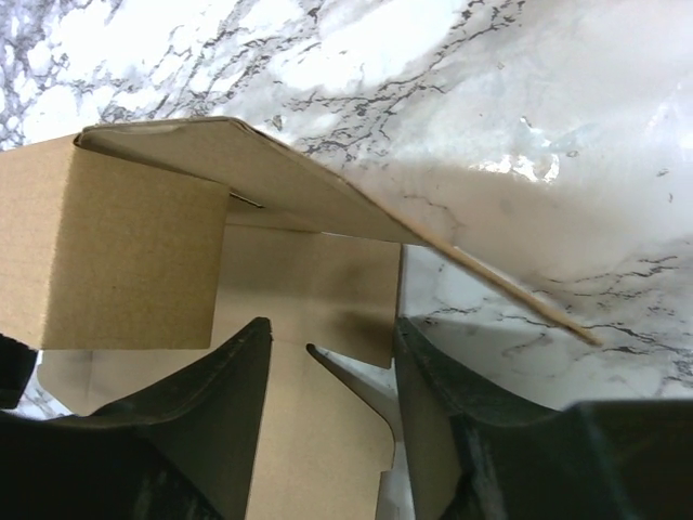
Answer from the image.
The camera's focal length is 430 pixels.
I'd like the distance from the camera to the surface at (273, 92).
It's roughly 17.5 cm from the lens.
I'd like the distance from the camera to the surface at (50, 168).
It's roughly 10.6 cm from the lens.
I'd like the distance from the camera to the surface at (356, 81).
It's roughly 15.1 cm from the lens.
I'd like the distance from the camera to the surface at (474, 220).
It's roughly 13.3 cm from the lens.
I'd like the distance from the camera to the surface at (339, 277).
It's roughly 16.1 cm from the lens.
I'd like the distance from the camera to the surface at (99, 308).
It's roughly 10.6 cm from the lens.
